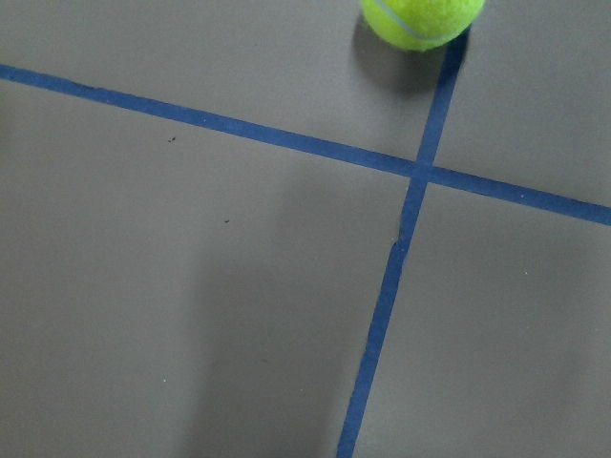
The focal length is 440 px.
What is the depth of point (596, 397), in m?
0.25
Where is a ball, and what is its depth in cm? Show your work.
Location: (410, 24)
Edge pixels: (369, 25), (469, 25)
Apparent span = 469 − 369 = 100 px
Actual span ≈ 5.1 cm
Distance from the camera = focal length × actual span / apparent span = 440 × 5.1 / 100 = 22.4 cm
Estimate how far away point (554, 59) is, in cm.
25.4
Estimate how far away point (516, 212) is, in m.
0.26
